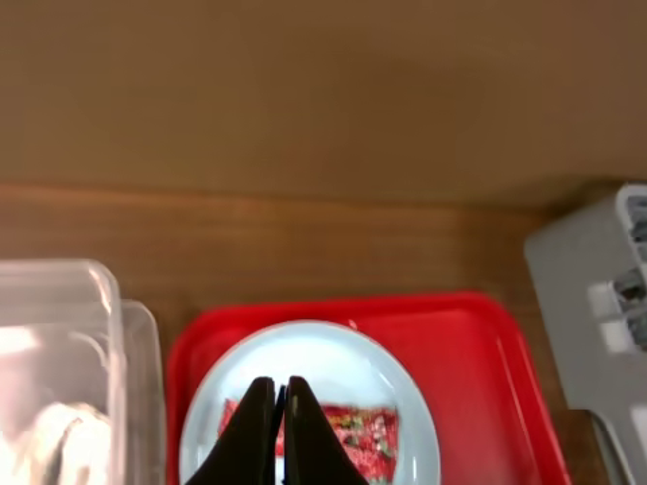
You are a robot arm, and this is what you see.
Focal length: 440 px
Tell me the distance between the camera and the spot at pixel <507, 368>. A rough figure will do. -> 0.39 m
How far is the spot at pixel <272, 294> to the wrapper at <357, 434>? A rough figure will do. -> 0.12 m
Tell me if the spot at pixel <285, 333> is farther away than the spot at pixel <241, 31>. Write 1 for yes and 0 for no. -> 1
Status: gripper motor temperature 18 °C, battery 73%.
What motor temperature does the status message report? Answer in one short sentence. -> The gripper motor temperature is 18 °C.
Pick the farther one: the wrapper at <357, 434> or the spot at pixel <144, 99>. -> the wrapper at <357, 434>
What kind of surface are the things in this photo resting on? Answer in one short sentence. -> They are on a brown surface that looks like wood.
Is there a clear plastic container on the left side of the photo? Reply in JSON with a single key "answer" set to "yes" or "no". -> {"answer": "yes"}
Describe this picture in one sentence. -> Black gripper fingers reach over a pale round plate holding a red patterned item on a red tray, with a clear plastic container to the left and a grey object to the right.
